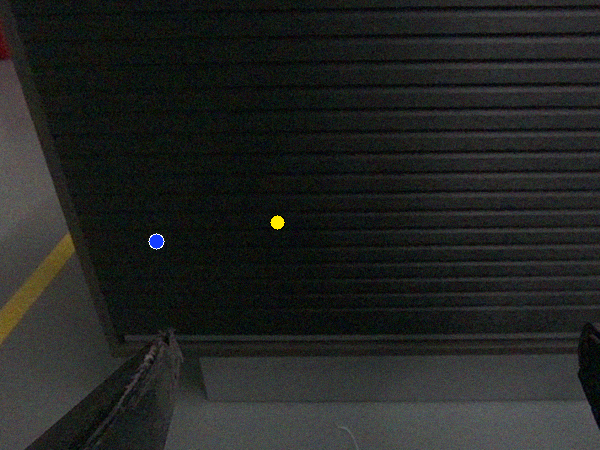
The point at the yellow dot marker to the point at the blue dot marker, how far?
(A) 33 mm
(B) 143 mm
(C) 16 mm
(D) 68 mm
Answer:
B
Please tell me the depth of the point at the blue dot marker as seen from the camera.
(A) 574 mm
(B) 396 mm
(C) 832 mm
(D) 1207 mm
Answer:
A
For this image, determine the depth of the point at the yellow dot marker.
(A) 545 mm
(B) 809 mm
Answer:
A
